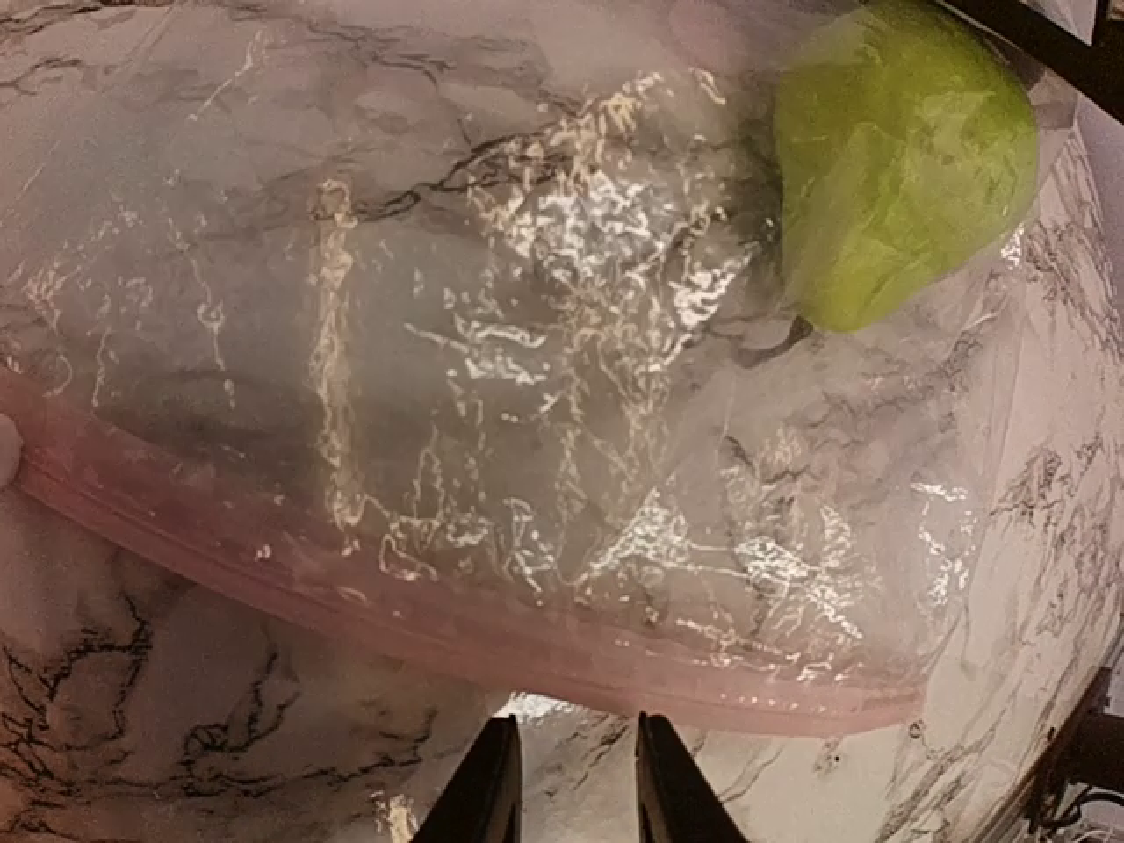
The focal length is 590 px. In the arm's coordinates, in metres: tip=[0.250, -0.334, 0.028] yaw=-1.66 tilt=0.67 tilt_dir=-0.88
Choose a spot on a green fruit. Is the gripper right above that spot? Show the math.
Green fruit: pixel (903, 127)
Going straight down, the gripper lands at: (528, 701)
Gap right in the image ~ 0.071 m
Gap up in the image ~ 0.122 m
Image right, in the arm's axes = (cos(yaw), sin(yaw)) = (cos(-1.66), sin(-1.66)) = (-0.089, -0.996)
Image up, in the arm's axes = (-sin(yaw), cos(yaw)) = (0.996, -0.089)
Move = gap right * image right + gap up * image up = 0.071 * (-0.089, -0.996) + 0.122 * (0.996, -0.089) = (0.115, -0.082) m
Goal = tip + move = (0.250, -0.334) + (0.115, -0.082) = (0.365, -0.416) m
Length of the move = sqrt(0.115**2 + (-0.082)**2) = 0.141 m
Lined up (within 0.02 m)? 0.141 >= 0.02, so no
